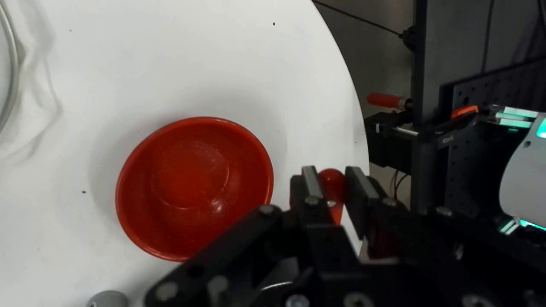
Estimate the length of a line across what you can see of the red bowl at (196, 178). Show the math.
Real size ≈ 15.6 cm
Edge pixels: (123, 228), (255, 136)
Apparent size = √((255 - 123)² + (228 - 136)²) = 161 px
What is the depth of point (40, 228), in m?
0.321
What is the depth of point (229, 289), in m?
0.085
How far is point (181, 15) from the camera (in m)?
0.320
